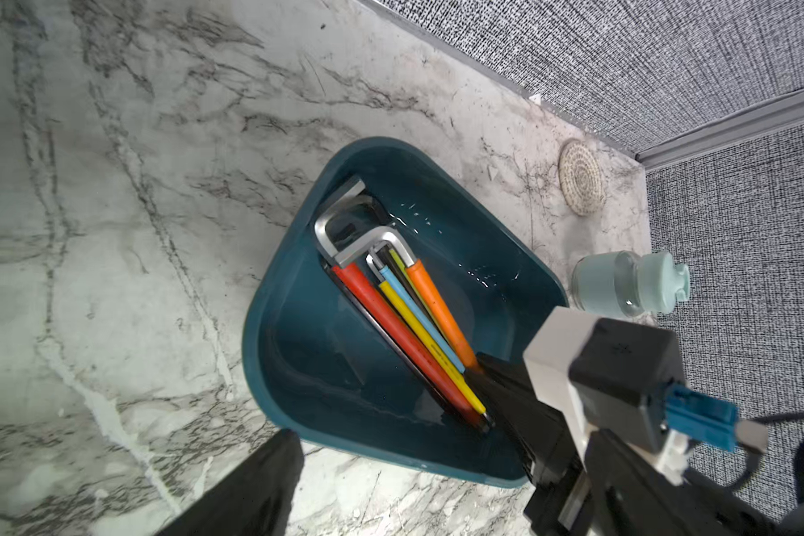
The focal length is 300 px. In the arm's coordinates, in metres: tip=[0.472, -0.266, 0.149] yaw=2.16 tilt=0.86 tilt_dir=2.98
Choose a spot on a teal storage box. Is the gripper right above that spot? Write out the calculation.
Teal storage box: at (332, 384)
Where the gripper would land: (314, 374)
Offset right in the image ~ 0.012 m
Offset up in the image ~ -0.008 m
Image right, in the arm's axes = (cos(yaw), sin(yaw)) = (cos(2.16), sin(2.16)) = (-0.556, 0.831)
Image up, in the arm's axes = (-sin(yaw), cos(yaw)) = (-0.831, -0.556)
Move = offset right * image right + offset up * image up = 0.012 * (-0.556, 0.831) + (-0.008) * (-0.831, -0.556) = (0.000, 0.014) m
New position = tip + move = (0.472, -0.266) + (0.000, 0.014) = (0.472, -0.252) m
Length of the move = sqrt(0.000**2 + 0.014**2) = 0.014 m
Lined up (within 0.02 m)? 0.014 < 0.02, so yes
